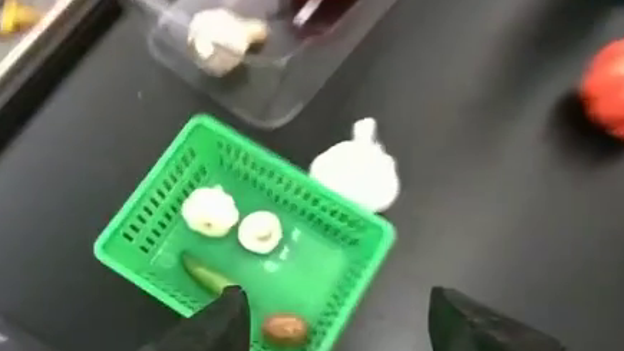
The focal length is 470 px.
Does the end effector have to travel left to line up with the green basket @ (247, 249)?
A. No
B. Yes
B
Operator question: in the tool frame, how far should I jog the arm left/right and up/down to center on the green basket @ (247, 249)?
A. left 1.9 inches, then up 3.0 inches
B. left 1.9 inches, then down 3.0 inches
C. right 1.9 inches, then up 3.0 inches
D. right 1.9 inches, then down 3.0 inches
B
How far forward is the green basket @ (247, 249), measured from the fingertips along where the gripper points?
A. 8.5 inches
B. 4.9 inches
A
